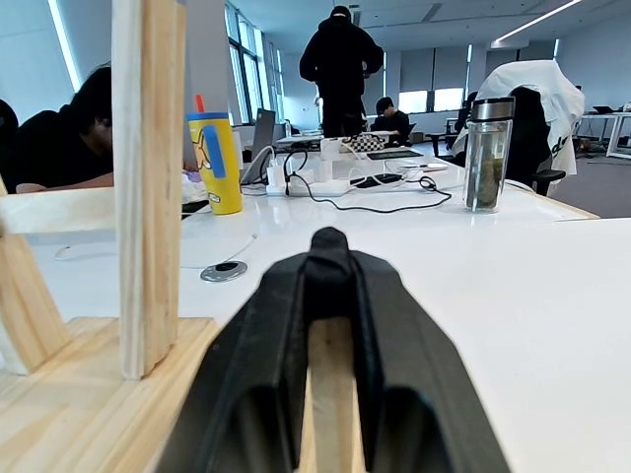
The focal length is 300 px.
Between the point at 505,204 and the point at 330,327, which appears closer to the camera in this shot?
the point at 330,327

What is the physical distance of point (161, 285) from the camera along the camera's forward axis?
0.182 metres

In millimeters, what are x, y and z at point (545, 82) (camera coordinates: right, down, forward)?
(1000, -747, 1320)

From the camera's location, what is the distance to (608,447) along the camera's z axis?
142 millimetres

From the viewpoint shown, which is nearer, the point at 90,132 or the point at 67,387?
the point at 67,387

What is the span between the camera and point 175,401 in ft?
0.553

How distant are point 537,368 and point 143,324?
0.250 metres

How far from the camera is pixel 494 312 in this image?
248 mm

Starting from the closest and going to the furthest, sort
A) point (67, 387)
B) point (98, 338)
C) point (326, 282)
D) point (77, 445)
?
1. point (326, 282)
2. point (77, 445)
3. point (67, 387)
4. point (98, 338)

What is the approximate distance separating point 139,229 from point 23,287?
117 mm

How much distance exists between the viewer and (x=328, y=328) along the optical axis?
83 millimetres

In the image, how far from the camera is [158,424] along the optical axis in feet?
0.512

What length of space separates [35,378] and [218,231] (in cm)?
34.4

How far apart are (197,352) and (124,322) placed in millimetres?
49

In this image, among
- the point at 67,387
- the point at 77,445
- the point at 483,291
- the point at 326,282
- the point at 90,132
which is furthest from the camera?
the point at 90,132

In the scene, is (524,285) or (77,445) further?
(524,285)

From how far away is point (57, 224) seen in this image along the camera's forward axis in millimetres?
185

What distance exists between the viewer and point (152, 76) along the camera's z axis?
0.483 feet

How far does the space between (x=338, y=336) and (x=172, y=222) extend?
139mm

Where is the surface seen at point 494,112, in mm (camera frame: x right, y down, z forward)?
(275, -218, 474)

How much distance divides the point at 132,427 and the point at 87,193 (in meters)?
0.134

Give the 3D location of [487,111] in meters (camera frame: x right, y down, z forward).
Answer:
(0.267, -0.222, 0.479)

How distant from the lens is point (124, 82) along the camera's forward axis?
5.62 inches
